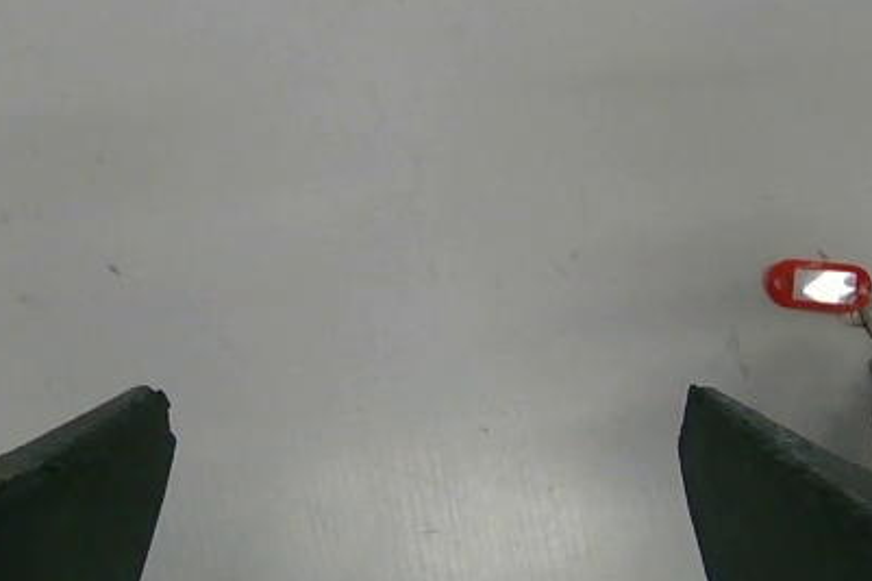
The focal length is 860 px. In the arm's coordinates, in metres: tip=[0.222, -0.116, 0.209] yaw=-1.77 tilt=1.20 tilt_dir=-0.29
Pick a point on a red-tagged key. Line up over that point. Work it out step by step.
Red-tagged key: at (833, 288)
Spot straight below the gripper: (326, 498)
Offset right in the picture ≈ 0.228 m
Offset up in the picture ≈ 0.099 m
Picture right, in the arm's axes = (cos(yaw), sin(yaw)) = (cos(-1.77), sin(-1.77)) = (-0.198, -0.980)
Picture up, in the arm's axes = (-sin(yaw), cos(yaw)) = (0.980, -0.198)
Move = offset right × picture right + offset up × picture up = 0.228 × (-0.198, -0.980) + 0.099 × (0.980, -0.198) = (0.052, -0.243) m
Goal = tip + move = (0.222, -0.116) + (0.052, -0.243) = (0.274, -0.359) m
Distance to move = √(0.052² + (-0.243)²) = 0.249 m
Lined up before the move (within 0.02 m)? 0.249 ≥ 0.02, so no
